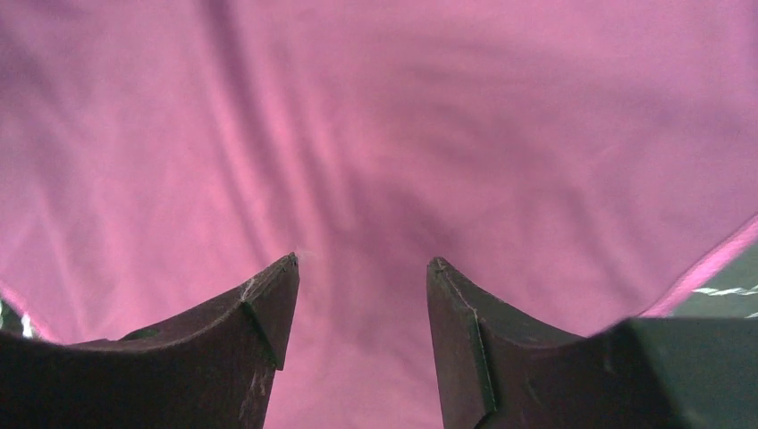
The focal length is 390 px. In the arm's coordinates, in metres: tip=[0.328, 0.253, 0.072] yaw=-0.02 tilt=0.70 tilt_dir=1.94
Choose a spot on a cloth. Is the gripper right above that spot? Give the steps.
Cloth: pixel (511, 136)
Spot straight below the gripper: (395, 229)
Error right in the picture ~ 0.054 m
Error up in the picture ~ 0.047 m
Picture right, in the arm's axes = (cos(yaw), sin(yaw)) = (cos(-0.02), sin(-0.02)) = (1.000, -0.020)
Picture up, in the arm's axes = (-sin(yaw), cos(yaw)) = (0.020, 1.000)
Move = error right * picture right + error up * picture up = 0.054 * (1.000, -0.020) + 0.047 * (0.020, 1.000) = (0.055, 0.046) m
New position = tip + move = (0.328, 0.253) + (0.055, 0.046) = (0.383, 0.299) m
Length of the move = sqrt(0.055**2 + 0.046**2) = 0.072 m
Lined up (within 0.02 m)? 0.072 >= 0.02, so no
